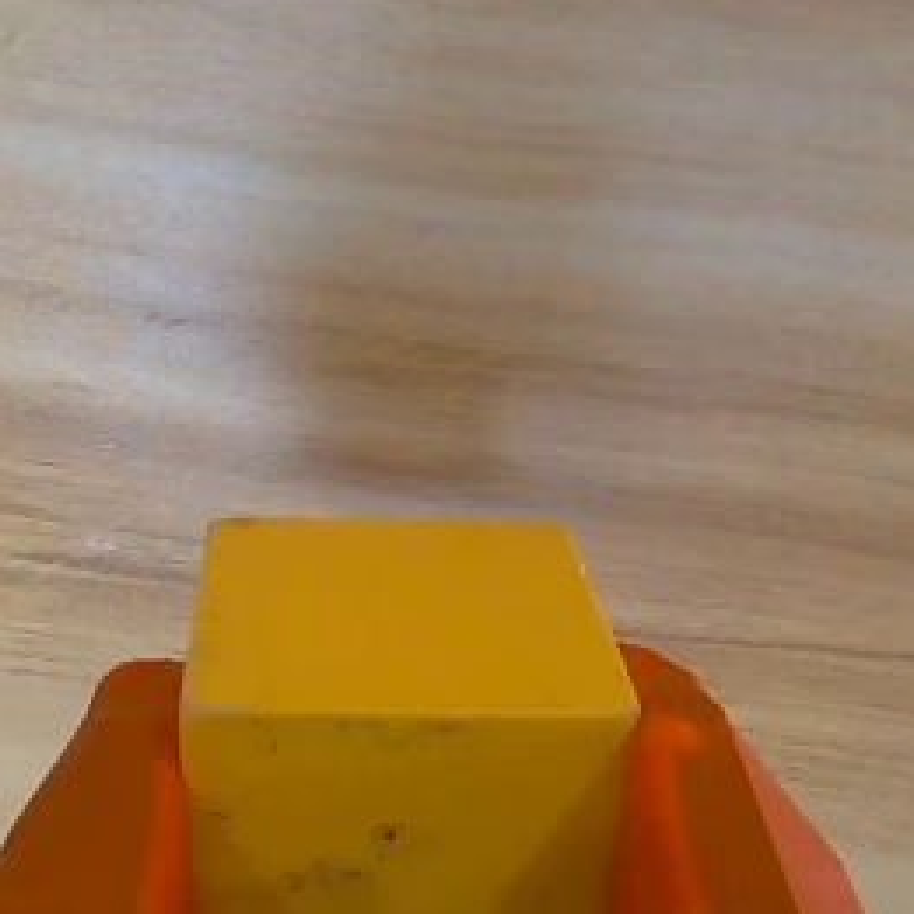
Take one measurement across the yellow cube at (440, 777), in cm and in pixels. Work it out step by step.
Real size ≈ 3.9 cm
Opposite edges: (187, 777), (621, 777)
Apparent size = 621 - 187 = 434 px
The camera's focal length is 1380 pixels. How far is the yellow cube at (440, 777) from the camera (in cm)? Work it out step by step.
Distance from the camera = focal length · real size / apparent size = 1380 · 3.9 / 434 = 12.4 cm
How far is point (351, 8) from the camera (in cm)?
17.6
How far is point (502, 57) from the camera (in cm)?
17.8
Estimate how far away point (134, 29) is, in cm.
17.9
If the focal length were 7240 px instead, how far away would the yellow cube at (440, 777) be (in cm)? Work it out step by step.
Distance from the camera = focal length · real size / apparent size = 7240 · 3.9 / 434 = 65.1 cm
